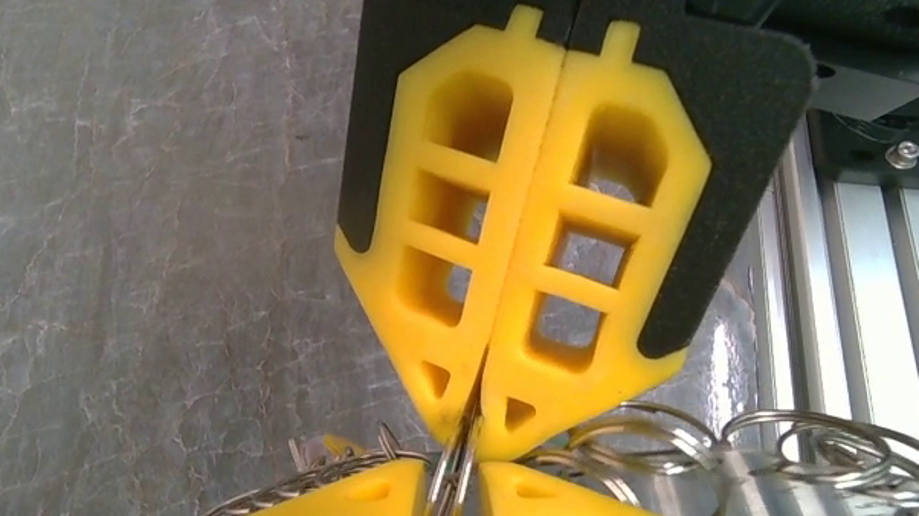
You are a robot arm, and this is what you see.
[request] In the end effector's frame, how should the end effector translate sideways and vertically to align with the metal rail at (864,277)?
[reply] It's 0.187 m right and 0.051 m down.
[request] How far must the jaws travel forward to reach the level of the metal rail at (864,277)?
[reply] About 0.174 m, forward only.
